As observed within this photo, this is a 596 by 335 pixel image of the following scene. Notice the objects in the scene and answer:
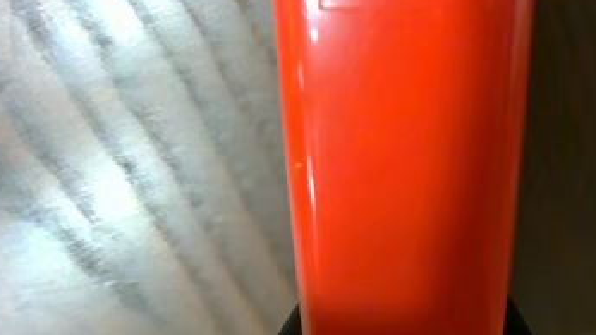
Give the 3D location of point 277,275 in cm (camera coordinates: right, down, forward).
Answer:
(-0.3, 1.8, 9.9)

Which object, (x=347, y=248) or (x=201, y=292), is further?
(x=201, y=292)

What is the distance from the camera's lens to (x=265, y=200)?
93mm

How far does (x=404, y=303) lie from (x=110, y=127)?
0.053 metres

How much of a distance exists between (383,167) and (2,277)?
0.250ft

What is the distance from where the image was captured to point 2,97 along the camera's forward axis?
91 millimetres

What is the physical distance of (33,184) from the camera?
9.7cm

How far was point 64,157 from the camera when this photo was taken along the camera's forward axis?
0.309 ft

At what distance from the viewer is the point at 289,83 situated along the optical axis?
62mm

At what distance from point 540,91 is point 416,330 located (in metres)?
0.040

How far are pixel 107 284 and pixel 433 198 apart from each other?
66 millimetres

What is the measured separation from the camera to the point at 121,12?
0.083m

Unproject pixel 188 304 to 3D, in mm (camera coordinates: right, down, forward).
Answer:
(-19, 24, 103)

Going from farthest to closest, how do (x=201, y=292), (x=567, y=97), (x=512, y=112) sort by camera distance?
(x=201, y=292) > (x=567, y=97) > (x=512, y=112)

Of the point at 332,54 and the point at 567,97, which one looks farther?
the point at 567,97

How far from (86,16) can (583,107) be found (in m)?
0.074

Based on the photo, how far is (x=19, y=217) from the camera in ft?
0.327

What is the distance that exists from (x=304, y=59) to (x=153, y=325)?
6.6cm

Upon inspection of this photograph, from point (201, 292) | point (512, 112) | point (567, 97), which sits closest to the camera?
point (512, 112)

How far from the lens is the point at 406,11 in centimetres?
5.5

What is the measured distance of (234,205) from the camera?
0.308 feet

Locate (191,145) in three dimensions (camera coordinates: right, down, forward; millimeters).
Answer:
(-16, -4, 90)
